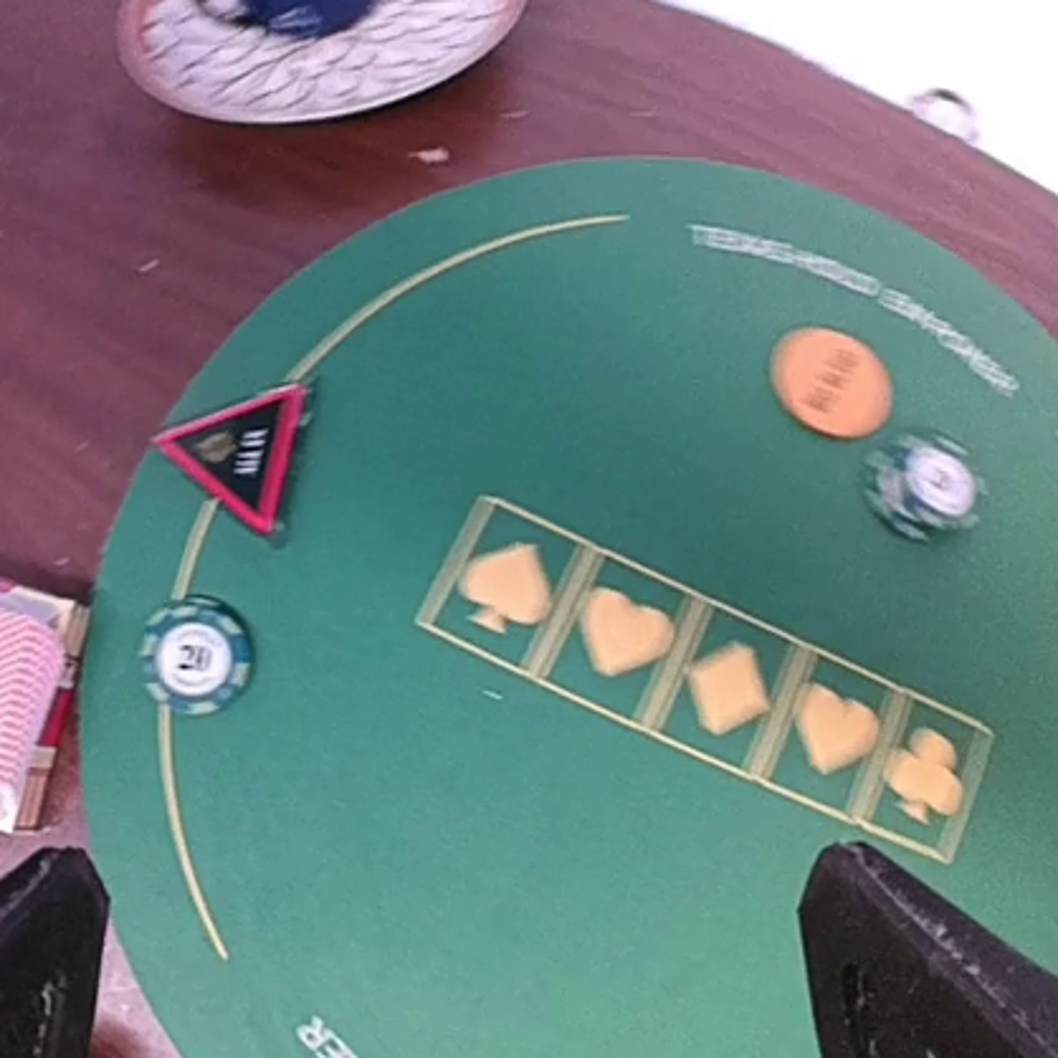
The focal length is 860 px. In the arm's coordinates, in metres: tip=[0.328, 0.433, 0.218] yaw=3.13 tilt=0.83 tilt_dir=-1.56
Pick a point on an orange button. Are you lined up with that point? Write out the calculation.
Orange button: pixel (826, 375)
Spot straight below the gripper: (472, 851)
Offset right in the image ≈ 0.156 m
Offset up in the image ≈ 0.179 m
Image right, in the arm's axes = (cos(yaw), sin(yaw)) = (cos(3.13), sin(3.13)) = (-1.000, 0.012)
Image up, in the arm's axes = (-sin(yaw), cos(yaw)) = (-0.012, -1.000)
Move = offset right × image right + offset up × image up = 0.156 × (-1.000, 0.012) + 0.179 × (-0.012, -1.000) = (-0.158, -0.177) m
Goal = tip + move = (0.328, 0.433) + (-0.158, -0.177) = (0.170, 0.256) m
Distance to move = √((-0.158)² + (-0.177)²) = 0.237 m
Lined up (within 0.02 m)? 0.237 ≥ 0.02, so no
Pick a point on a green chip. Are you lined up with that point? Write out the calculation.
Green chip: pixel (196, 659)
Spot straight below the gripper: (472, 851)
Offset right in the image ≈ -0.098 m
Offset up in the image ≈ 0.068 m
Image right, in the arm's axes = (cos(yaw), sin(yaw)) = (cos(3.13), sin(3.13)) = (-1.000, 0.012)
Image up, in the arm's axes = (-sin(yaw), cos(yaw)) = (-0.012, -1.000)
Move = offset right × image right + offset up × image up = -0.098 × (-1.000, 0.012) + 0.068 × (-0.012, -1.000) = (0.097, -0.069) m
Goal = tip + move = (0.328, 0.433) + (0.097, -0.069) = (0.425, 0.364) m
Distance to move = √(0.097² + (-0.069)²) = 0.119 m
Lined up (within 0.02 m)? 0.119 ≥ 0.02, so no
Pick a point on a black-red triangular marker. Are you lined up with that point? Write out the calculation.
Black-red triangular marker: pixel (239, 454)
Spot straight below the gripper: (472, 851)
Offset right in the image ≈ -0.085 m
Offset up in the image ≈ 0.146 m
Image right, in the arm's axes = (cos(yaw), sin(yaw)) = (cos(3.13), sin(3.13)) = (-1.000, 0.012)
Image up, in the arm's axes = (-sin(yaw), cos(yaw)) = (-0.012, -1.000)
Move = offset right × image right + offset up × image up = -0.085 × (-1.000, 0.012) + 0.146 × (-0.012, -1.000) = (0.083, -0.147) m
Goal = tip + move = (0.328, 0.433) + (0.083, -0.147) = (0.411, 0.286) m
Distance to move = √(0.083² + (-0.147)²) = 0.169 m
Lined up (within 0.02 m)? 0.169 ≥ 0.02, so no
